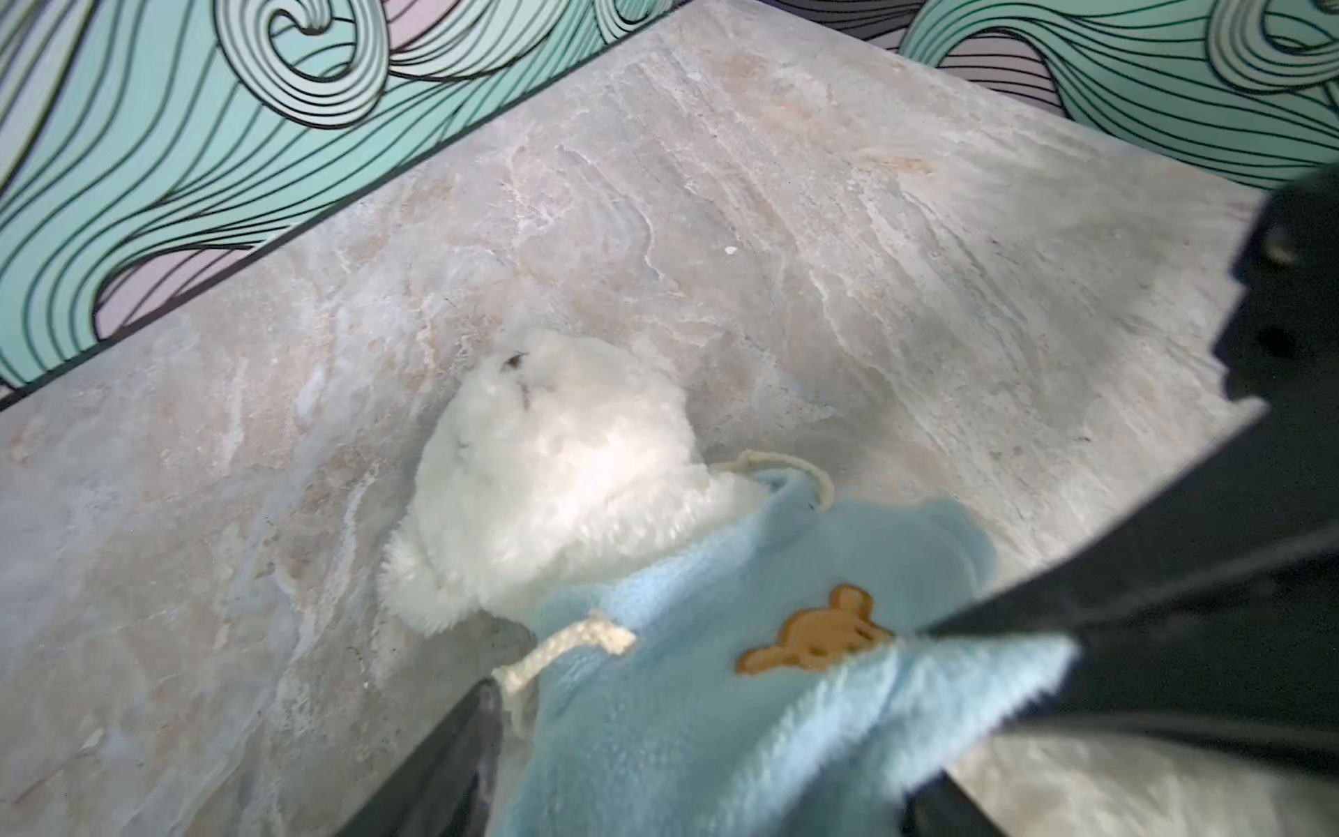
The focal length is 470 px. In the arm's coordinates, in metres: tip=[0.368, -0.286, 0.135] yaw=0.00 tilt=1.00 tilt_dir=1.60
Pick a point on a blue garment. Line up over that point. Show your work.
Blue garment: pixel (653, 739)
Spot straight below the gripper: (667, 716)
Error right in the image ~ 0.000 m
Error up in the image ~ -0.006 m
Image right, in the arm's axes = (cos(yaw), sin(yaw)) = (cos(0.00), sin(0.00)) = (1.000, 0.000)
Image up, in the arm's axes = (-sin(yaw), cos(yaw)) = (0.000, 1.000)
Move = error right * image right + error up * image up = 0.000 * (1.000, 0.000) + (-0.006) * (0.000, 1.000) = (0.000, -0.006) m
New position = tip + move = (0.368, -0.286) + (0.000, -0.006) = (0.368, -0.292) m
Distance to move = sqrt(0.000**2 + (-0.006)**2) = 0.006 m
Lined up before the move (within 0.02 m)? 0.006 < 0.02, so yes
